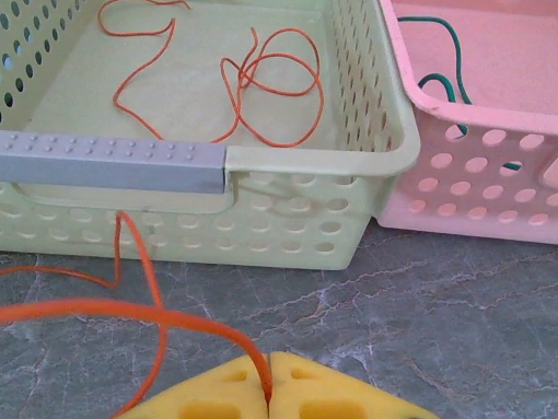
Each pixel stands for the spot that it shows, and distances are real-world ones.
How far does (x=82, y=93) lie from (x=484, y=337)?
0.895 feet

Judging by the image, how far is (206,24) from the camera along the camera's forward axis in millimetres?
346

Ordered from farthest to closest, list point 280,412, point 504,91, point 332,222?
point 504,91 > point 332,222 > point 280,412

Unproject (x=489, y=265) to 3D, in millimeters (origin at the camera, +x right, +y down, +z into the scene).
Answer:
(106, 28, 217)

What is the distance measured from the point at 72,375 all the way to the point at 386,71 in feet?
0.585

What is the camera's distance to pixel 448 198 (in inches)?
7.72

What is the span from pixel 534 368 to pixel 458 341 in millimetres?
32

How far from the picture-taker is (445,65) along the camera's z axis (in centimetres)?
32.7

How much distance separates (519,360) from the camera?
0.610 ft

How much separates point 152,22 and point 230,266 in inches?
9.38

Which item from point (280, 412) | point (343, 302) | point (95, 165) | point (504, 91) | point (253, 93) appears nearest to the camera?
point (280, 412)

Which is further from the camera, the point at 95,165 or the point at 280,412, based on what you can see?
the point at 95,165

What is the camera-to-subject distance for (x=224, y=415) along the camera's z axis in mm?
71

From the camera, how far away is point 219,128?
26.5 centimetres

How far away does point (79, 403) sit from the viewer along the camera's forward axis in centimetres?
16.3

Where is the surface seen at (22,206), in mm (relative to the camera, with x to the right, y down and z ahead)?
(-101, -1, 166)

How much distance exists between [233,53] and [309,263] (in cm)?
19.4

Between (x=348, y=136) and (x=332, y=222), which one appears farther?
(x=348, y=136)

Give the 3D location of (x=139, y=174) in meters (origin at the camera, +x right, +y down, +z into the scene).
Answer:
(-0.044, -0.011, 0.134)

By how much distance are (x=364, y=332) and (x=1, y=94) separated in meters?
0.229

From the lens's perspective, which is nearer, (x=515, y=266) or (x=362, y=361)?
(x=362, y=361)

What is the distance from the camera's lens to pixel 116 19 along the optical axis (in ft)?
1.123

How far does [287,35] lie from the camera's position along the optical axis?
1.121 feet
